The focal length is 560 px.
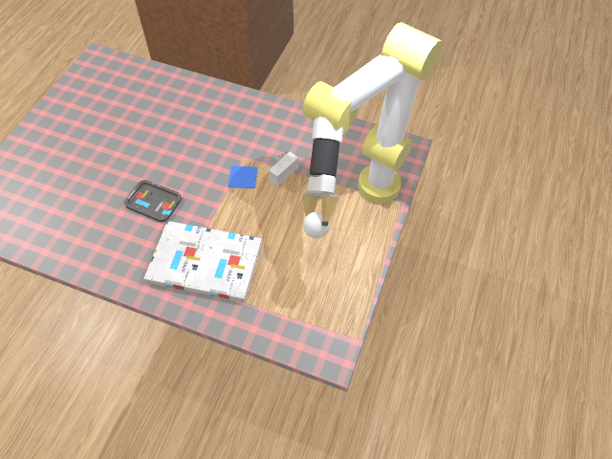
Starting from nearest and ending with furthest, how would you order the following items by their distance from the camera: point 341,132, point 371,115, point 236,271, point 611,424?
point 341,132, point 236,271, point 611,424, point 371,115

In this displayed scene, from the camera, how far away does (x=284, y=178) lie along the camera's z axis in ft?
4.776

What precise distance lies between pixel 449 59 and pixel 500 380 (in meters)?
1.614

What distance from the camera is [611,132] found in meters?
2.523

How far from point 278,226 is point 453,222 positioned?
3.571 ft

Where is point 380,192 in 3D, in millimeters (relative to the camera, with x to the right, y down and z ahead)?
(187, -93, 1402)

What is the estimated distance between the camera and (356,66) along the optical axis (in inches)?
107.63

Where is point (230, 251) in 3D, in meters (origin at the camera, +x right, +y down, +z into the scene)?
(-0.178, 0.053, 1.322)

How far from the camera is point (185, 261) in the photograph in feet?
4.285

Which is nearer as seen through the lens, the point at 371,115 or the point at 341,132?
the point at 341,132

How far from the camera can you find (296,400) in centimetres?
185.5

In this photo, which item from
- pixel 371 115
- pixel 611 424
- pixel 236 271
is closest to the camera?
pixel 236 271

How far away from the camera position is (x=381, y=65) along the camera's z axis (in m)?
1.103

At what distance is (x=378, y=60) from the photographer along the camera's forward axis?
3.636 ft

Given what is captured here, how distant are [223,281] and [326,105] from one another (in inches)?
18.15

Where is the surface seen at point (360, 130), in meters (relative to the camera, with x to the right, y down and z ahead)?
(0.152, -0.278, 1.562)

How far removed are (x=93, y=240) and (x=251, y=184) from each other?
0.416m

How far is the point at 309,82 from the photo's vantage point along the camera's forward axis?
8.753 feet

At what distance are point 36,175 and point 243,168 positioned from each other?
1.775 feet

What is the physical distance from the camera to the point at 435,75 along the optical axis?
270.9 cm

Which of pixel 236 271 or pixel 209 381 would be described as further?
pixel 209 381

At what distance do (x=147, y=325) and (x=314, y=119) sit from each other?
3.783 feet
